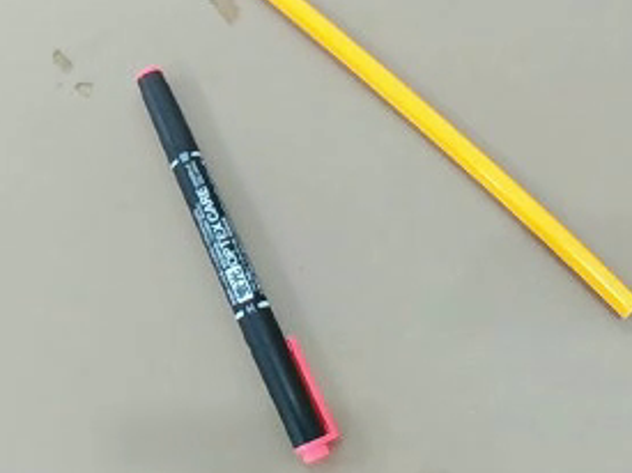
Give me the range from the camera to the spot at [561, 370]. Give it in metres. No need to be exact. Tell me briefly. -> The range from the camera to the spot at [561, 370] is 0.24 m.
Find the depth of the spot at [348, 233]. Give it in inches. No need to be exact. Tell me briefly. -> The camera is separated from the spot at [348, 233] by 10 in.
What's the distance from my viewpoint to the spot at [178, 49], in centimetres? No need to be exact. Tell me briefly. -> The estimated depth of the spot at [178, 49] from the camera is 27 cm.
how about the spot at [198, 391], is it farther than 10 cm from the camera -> yes
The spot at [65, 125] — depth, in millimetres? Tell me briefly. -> The range from the camera to the spot at [65, 125] is 270 mm.
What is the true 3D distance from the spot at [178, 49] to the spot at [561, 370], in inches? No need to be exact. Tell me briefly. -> distance from the spot at [178, 49] to the spot at [561, 370] is roughly 6 in
